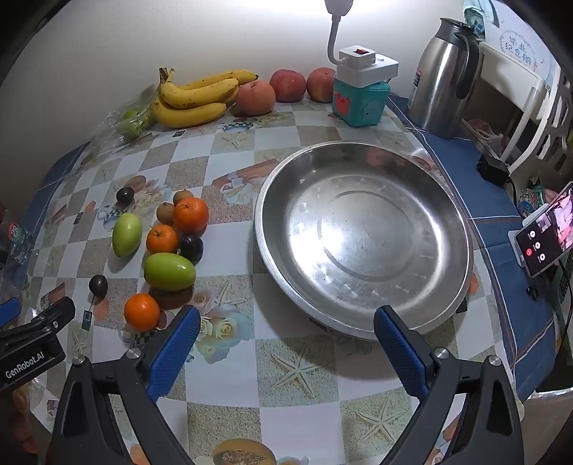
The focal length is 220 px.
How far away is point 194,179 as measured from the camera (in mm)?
268

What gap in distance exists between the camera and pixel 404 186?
0.812ft

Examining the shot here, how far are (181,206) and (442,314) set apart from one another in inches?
10.48

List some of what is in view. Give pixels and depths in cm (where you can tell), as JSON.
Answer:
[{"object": "phone", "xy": [544, 236]}, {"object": "lamp", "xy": [360, 94], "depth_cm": 26.3}, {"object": "steel jug", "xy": [444, 78]}, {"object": "empty steel basin", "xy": [361, 236], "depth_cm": 22.1}]

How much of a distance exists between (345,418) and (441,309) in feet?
0.410

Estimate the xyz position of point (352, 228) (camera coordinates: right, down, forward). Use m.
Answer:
(0.072, -0.019, 0.226)

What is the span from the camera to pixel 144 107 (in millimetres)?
366

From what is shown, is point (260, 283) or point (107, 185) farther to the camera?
point (107, 185)

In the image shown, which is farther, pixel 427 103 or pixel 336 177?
pixel 427 103

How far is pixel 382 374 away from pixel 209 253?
20.3 cm

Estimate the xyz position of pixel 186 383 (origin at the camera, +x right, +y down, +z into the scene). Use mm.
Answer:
(-88, 122, 153)

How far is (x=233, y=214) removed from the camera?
0.783ft

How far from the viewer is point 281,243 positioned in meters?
0.207

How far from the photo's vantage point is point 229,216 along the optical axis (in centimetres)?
23.8

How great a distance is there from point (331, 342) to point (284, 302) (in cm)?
5.4

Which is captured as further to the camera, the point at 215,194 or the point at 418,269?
the point at 215,194

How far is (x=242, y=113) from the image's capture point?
1.162 feet

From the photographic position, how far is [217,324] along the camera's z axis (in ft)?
0.592
